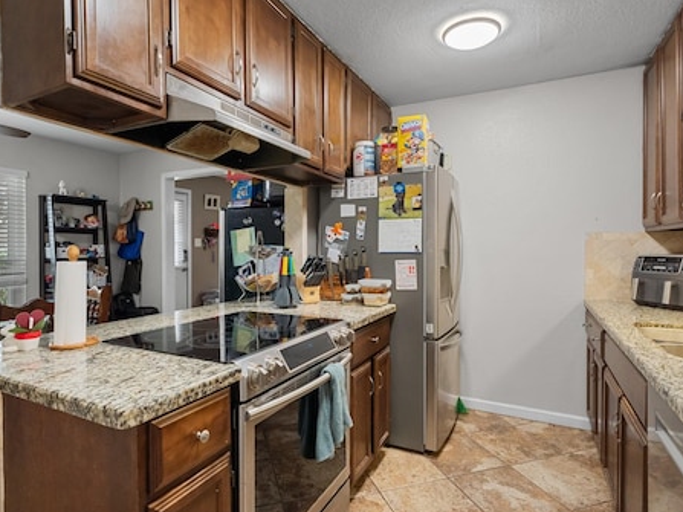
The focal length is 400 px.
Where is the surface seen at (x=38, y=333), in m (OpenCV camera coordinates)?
(-0.96, 0.25, 1.26)

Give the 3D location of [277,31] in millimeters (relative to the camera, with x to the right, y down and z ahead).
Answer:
(-307, -1069, 1881)

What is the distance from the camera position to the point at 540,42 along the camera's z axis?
7.28ft

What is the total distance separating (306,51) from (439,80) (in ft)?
3.43

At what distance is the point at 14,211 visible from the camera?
3883mm

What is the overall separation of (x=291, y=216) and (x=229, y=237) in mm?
522

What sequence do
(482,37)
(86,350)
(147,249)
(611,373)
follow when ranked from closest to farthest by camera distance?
(86,350)
(611,373)
(482,37)
(147,249)

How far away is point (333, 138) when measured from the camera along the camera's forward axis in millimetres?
2360

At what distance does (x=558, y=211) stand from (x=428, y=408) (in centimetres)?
160

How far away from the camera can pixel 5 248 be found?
3834mm

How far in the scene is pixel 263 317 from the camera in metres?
1.87

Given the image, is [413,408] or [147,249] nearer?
[413,408]

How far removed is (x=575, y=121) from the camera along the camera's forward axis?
269cm

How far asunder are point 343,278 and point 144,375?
1557mm

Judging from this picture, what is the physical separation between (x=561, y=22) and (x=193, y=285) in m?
4.79

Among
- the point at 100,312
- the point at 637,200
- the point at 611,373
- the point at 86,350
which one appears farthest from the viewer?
the point at 100,312

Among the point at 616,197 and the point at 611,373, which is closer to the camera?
the point at 611,373

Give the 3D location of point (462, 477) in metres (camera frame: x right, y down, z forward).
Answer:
(0.63, 1.16, 2.12)

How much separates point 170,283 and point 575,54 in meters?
4.32

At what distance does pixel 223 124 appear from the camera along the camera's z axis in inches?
57.0

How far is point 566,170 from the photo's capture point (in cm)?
272

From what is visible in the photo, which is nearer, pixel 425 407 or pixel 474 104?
pixel 425 407

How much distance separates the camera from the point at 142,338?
4.67ft
